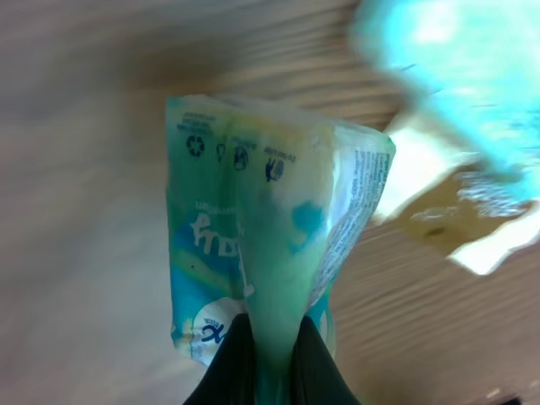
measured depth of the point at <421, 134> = 0.20 m
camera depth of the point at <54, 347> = 0.21 m
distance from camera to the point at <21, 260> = 0.18 m
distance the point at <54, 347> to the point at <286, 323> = 0.19 m
